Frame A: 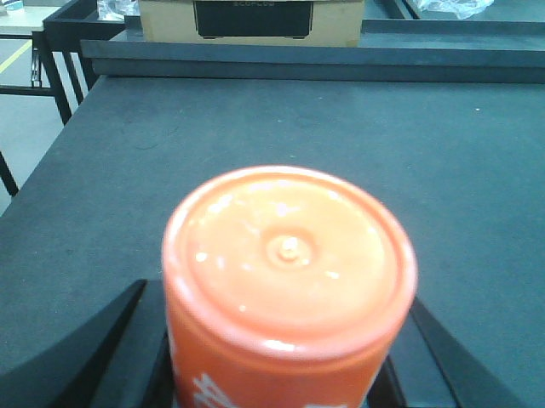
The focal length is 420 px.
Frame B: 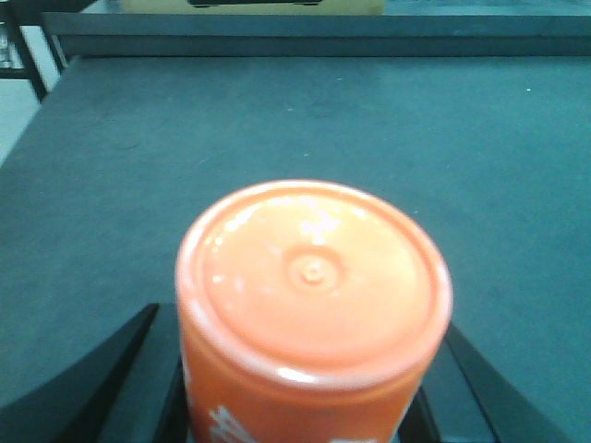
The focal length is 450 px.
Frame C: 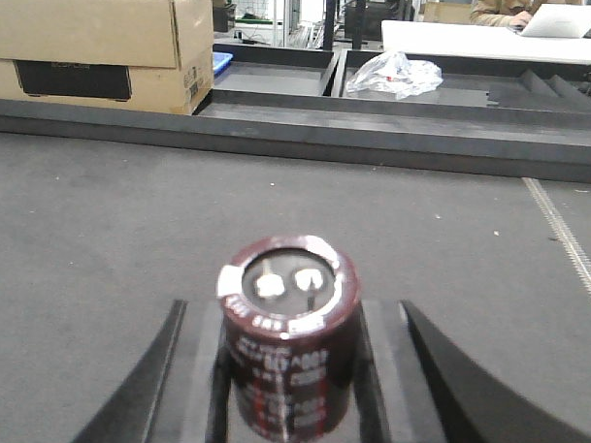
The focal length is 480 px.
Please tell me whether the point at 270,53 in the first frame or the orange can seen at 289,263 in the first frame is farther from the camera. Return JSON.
{"result": "point at 270,53 in the first frame"}
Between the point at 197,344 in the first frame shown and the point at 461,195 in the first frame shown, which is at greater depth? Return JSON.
{"result": "point at 461,195 in the first frame shown"}
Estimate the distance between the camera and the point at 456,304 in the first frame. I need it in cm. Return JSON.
{"result_cm": 48.2}
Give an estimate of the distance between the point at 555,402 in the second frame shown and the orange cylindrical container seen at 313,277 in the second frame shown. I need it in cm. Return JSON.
{"result_cm": 40.5}
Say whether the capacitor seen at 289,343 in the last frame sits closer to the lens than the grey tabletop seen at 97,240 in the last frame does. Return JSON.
{"result": true}
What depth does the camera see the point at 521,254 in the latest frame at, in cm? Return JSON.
{"result_cm": 75.1}
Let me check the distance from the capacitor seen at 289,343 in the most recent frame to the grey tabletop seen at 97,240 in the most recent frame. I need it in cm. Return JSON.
{"result_cm": 70.9}
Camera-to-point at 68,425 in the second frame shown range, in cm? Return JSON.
{"result_cm": 6.7}
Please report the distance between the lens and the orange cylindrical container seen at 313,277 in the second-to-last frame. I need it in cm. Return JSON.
{"result_cm": 8.5}
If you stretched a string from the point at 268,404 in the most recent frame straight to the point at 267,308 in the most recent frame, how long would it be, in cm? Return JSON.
{"result_cm": 2.3}
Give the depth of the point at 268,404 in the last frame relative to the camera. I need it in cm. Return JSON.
{"result_cm": 10.6}
